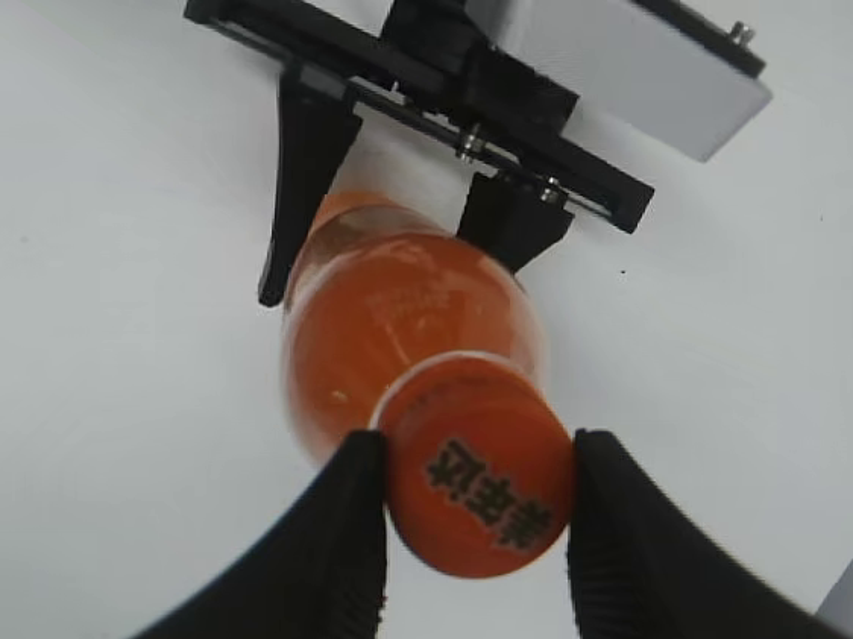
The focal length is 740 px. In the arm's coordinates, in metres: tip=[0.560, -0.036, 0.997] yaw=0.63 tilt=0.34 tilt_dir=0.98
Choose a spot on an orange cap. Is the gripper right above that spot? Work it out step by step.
Orange cap: pixel (483, 489)
Where the gripper would land: (482, 493)
Error right in the picture ~ -0.004 m
Error up in the picture ~ 0.008 m
Picture right, in the arm's axes = (cos(yaw), sin(yaw)) = (cos(0.63), sin(0.63)) = (0.808, 0.589)
Picture up, in the arm's axes = (-sin(yaw), cos(yaw)) = (-0.589, 0.808)
Move = error right * picture right + error up * picture up = -0.004 * (0.808, 0.589) + 0.008 * (-0.589, 0.808) = (-0.008, 0.004) m
Goal = tip + move = (0.560, -0.036) + (-0.008, 0.004) = (0.552, -0.032) m
Length of the move = sqrt((-0.008)**2 + 0.004**2) = 0.009 m
Lined up (within 0.02 m)? 0.009 < 0.02, so yes
